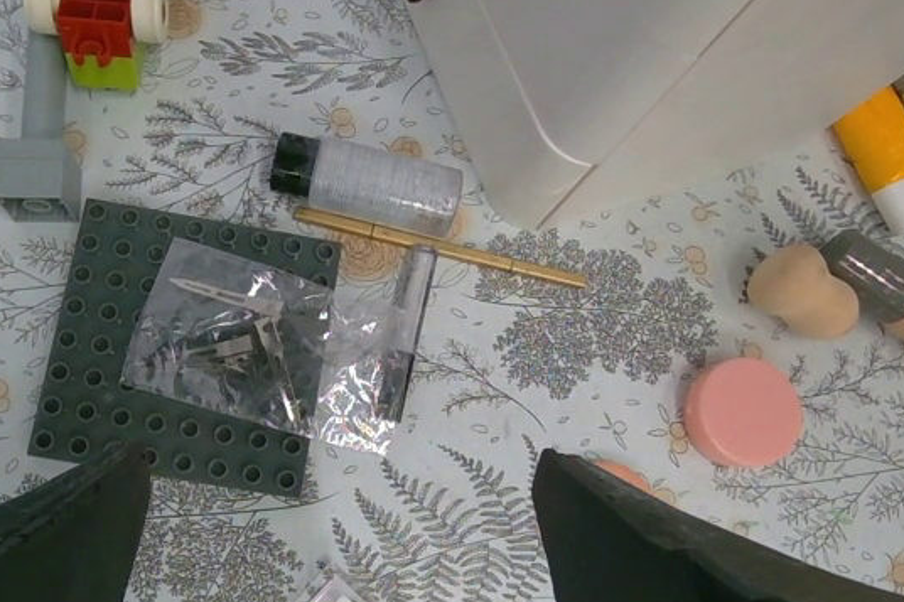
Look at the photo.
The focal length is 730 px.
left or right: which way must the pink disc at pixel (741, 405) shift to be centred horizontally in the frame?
Left
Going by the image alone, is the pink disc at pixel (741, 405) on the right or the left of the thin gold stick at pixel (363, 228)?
Right
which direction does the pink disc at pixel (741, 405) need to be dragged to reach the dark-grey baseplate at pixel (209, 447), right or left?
Left
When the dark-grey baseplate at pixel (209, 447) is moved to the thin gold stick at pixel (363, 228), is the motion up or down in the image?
Up
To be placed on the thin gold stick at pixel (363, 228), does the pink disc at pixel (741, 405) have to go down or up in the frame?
Up
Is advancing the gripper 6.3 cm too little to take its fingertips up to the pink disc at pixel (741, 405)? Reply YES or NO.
YES
